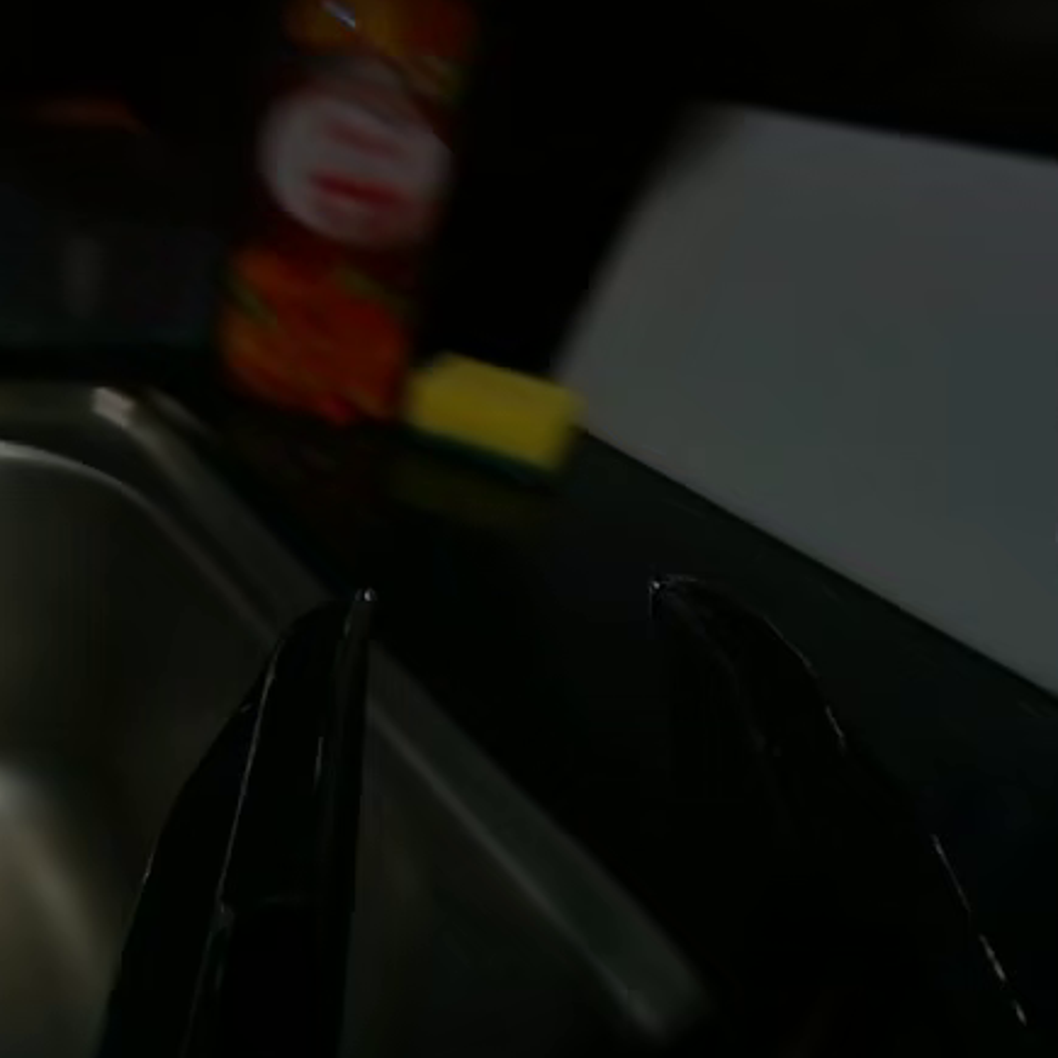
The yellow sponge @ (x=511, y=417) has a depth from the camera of 0.458 meters.
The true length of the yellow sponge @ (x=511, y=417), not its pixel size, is 0.078 meters.
